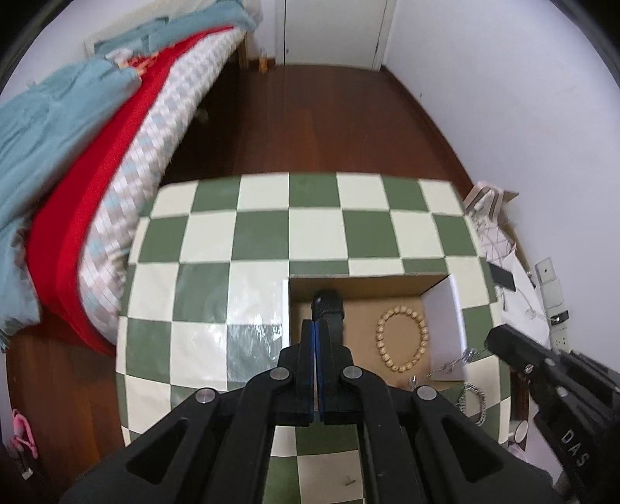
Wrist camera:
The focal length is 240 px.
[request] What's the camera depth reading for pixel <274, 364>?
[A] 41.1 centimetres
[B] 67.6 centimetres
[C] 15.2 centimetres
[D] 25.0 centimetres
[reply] D
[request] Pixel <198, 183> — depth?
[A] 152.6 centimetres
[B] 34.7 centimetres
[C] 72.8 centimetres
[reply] B
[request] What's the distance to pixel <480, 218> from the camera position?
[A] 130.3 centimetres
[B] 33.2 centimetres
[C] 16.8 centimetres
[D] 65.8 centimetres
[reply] D
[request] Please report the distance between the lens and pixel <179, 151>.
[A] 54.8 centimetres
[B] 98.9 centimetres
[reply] B
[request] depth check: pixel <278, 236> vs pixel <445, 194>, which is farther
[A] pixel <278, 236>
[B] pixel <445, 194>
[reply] B
